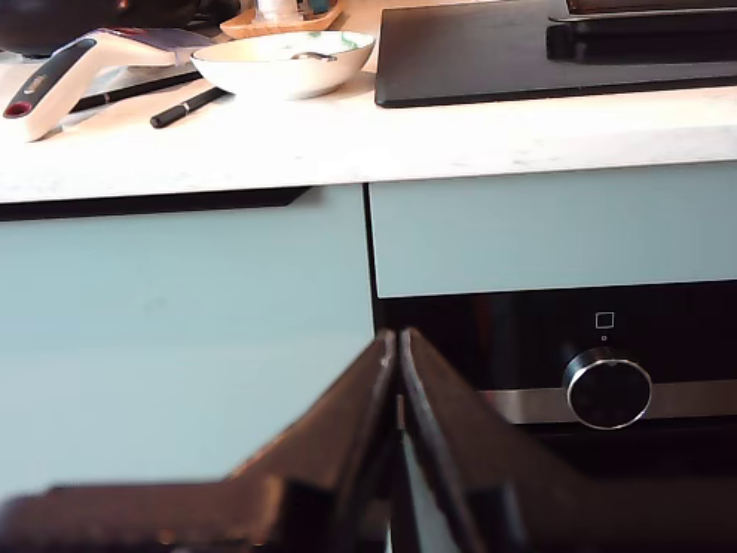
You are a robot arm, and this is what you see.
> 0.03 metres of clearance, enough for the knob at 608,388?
no
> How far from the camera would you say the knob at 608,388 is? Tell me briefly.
Depth: 0.407 metres.
